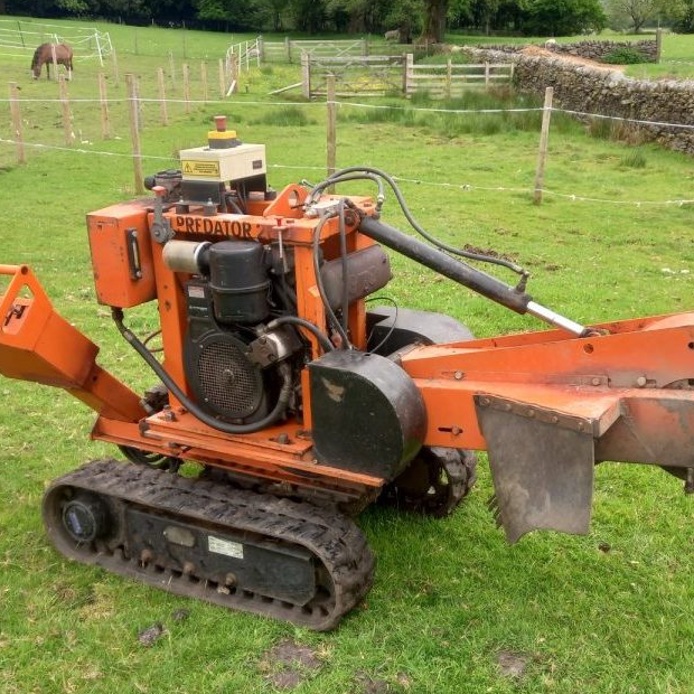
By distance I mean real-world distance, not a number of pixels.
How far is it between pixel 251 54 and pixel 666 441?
137 ft

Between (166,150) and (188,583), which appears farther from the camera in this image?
(166,150)

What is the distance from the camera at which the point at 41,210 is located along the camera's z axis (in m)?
12.5

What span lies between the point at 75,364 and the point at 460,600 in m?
2.41

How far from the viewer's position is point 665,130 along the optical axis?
59.9 feet

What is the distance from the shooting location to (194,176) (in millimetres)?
4522

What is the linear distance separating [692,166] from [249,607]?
48.3ft

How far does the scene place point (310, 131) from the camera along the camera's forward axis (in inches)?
800

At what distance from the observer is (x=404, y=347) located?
15.6 feet

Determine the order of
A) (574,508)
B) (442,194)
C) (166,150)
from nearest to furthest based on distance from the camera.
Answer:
(574,508) < (442,194) < (166,150)

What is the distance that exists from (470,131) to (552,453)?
685 inches

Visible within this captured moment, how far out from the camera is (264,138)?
1926 centimetres

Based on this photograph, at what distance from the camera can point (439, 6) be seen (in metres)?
39.3

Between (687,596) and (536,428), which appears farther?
(687,596)

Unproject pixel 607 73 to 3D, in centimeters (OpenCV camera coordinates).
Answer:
(657, -690, 2212)

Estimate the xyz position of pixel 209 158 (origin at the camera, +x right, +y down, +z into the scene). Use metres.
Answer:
(-0.68, -0.94, 4.45)

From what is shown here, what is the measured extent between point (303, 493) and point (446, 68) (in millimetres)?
26455

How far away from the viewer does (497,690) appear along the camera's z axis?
377cm

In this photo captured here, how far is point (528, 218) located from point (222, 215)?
8.80 metres

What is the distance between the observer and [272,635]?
13.6 feet

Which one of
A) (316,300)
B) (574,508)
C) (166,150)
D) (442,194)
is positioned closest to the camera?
(574,508)

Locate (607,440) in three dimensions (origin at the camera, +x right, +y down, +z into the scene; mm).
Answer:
(1068, 384, 3553)
